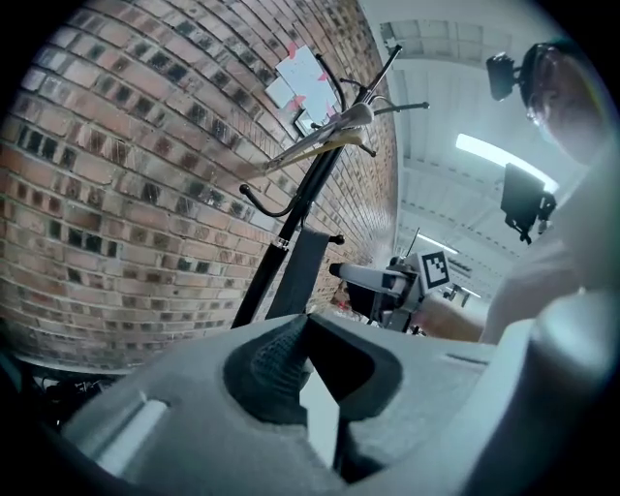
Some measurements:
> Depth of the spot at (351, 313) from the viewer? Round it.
About 65 inches.
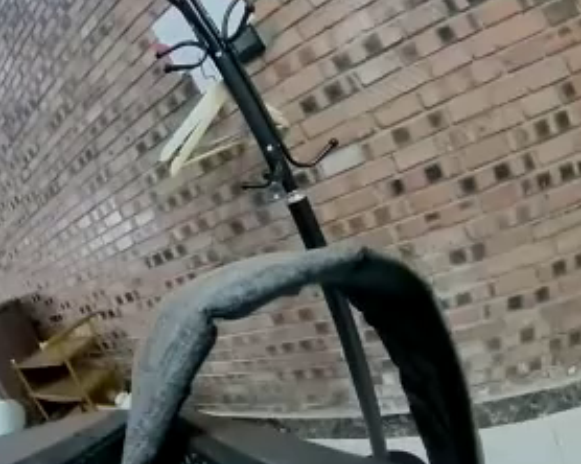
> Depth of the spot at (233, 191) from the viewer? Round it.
About 41 inches.
